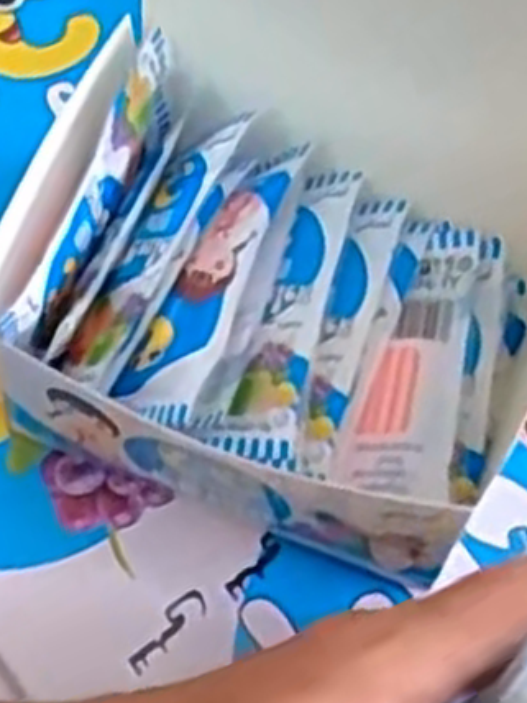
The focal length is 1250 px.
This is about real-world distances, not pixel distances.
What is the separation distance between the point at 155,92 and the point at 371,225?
0.262ft

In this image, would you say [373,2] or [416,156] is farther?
[416,156]

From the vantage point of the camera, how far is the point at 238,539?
0.385m

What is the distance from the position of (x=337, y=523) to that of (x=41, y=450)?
0.336ft

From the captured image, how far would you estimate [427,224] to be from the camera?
1.318 feet

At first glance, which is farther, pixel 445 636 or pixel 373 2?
pixel 373 2

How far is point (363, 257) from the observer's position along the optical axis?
1.288 feet

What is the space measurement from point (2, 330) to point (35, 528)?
0.262 ft

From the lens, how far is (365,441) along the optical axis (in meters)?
0.366

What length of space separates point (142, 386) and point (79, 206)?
0.181 feet

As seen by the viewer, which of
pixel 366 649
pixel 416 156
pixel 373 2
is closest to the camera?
pixel 366 649

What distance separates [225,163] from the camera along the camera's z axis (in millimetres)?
380

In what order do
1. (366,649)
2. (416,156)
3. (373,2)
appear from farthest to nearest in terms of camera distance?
1. (416,156)
2. (373,2)
3. (366,649)

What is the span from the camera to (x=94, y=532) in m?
0.384

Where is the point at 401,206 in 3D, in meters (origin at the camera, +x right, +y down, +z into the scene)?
(0.043, -0.046, 0.400)

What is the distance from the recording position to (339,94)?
38.6 centimetres

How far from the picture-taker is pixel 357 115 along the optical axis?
39.0 cm

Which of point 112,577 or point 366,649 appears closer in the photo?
point 366,649

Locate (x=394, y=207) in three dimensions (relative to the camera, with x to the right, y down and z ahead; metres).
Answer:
(0.041, -0.045, 0.400)

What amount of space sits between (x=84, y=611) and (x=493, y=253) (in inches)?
6.68

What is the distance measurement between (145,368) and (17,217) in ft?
0.190

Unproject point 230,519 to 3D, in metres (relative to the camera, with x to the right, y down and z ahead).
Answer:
(-0.010, 0.053, 0.387)

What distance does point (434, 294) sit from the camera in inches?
15.37
